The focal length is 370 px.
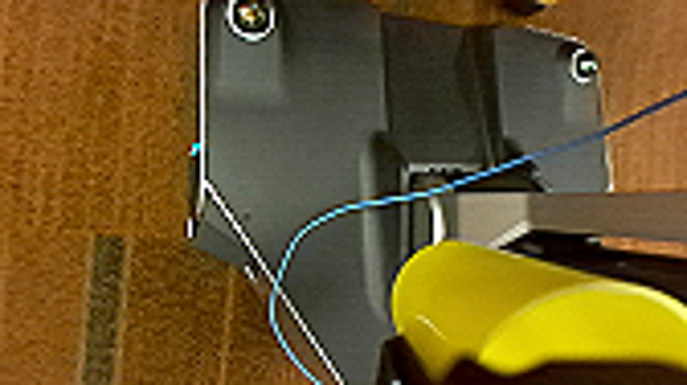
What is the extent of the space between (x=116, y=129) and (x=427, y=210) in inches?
21.88

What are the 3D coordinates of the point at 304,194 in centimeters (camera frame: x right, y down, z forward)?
(-4.5, 0.2, 43.5)

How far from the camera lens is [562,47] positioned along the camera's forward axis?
24.27 inches

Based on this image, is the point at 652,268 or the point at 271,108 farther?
the point at 271,108

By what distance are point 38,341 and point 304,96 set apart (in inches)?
23.87

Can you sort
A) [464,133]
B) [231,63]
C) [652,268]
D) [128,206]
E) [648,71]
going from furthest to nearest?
[648,71], [128,206], [464,133], [231,63], [652,268]

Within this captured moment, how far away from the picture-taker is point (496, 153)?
56.0cm

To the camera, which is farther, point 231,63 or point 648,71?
point 648,71

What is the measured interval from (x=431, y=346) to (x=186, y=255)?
0.644 metres

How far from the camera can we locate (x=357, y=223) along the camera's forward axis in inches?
17.43

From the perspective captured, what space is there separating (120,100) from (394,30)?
0.479m

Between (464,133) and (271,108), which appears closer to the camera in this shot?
(271,108)

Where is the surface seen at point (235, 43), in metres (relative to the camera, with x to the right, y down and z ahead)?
(-0.127, -0.176, 0.437)

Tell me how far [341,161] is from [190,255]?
39.3 cm

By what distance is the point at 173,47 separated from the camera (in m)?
0.670

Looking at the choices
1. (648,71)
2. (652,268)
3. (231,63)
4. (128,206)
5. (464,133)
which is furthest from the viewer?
(648,71)

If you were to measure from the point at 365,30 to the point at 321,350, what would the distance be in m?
0.405

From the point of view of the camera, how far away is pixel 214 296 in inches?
27.57

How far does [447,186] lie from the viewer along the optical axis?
38.9cm

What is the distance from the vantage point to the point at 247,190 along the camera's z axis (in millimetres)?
418

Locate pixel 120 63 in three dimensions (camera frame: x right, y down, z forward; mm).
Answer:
(-387, -224, 644)

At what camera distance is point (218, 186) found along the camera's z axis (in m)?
0.410

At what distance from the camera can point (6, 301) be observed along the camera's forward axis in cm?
59.7
